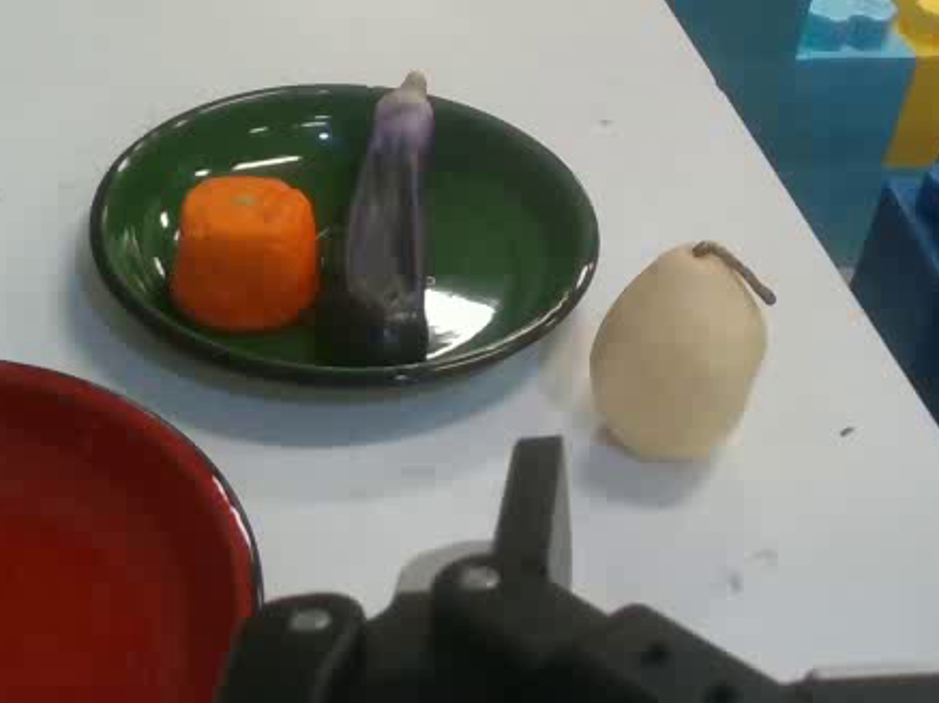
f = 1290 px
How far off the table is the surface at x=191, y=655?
It's 0.017 m up.
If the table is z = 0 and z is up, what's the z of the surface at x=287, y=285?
Its height is 0.023 m.
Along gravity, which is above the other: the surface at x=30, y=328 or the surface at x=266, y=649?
It's the surface at x=266, y=649.
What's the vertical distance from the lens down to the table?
The camera is at 0.392 m.
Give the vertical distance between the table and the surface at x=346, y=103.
Its height is 0.027 m.
